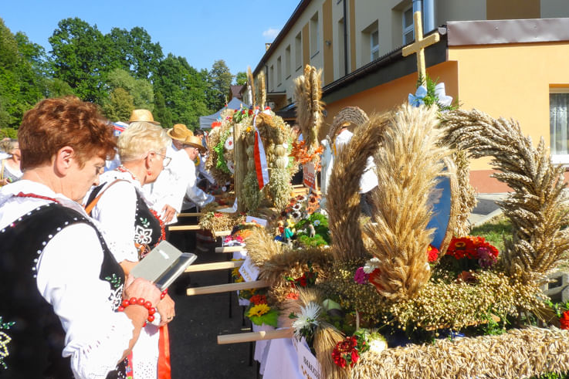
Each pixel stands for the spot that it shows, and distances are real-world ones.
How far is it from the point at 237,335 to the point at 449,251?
123 cm

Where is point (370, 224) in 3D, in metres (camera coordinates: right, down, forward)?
(0.38, 0.15, 1.81)

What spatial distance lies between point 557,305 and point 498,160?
796 mm

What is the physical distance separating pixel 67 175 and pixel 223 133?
14.8ft

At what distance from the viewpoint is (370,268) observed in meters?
1.91

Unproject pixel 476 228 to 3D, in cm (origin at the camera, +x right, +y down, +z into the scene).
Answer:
(242, 49, 521)

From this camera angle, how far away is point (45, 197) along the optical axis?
133 centimetres

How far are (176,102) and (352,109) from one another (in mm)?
53717

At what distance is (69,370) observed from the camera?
1.36m

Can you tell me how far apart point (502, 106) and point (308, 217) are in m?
5.09

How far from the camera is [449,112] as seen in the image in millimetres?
2063

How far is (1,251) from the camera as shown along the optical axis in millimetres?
1279

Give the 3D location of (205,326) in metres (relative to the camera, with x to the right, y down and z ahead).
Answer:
(-0.91, 1.58, 4.85)

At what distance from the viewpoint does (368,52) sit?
1448 cm

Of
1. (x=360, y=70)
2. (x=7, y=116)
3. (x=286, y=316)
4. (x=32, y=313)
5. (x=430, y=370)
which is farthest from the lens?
(x=7, y=116)

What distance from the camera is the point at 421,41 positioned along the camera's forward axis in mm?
2665

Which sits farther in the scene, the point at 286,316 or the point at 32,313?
the point at 286,316

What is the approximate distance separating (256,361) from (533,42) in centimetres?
670

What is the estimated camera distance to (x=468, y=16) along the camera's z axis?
358 inches

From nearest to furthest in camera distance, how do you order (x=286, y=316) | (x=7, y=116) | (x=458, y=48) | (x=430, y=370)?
1. (x=430, y=370)
2. (x=286, y=316)
3. (x=458, y=48)
4. (x=7, y=116)

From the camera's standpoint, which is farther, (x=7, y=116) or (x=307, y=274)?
(x=7, y=116)

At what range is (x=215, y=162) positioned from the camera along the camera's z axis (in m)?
6.23
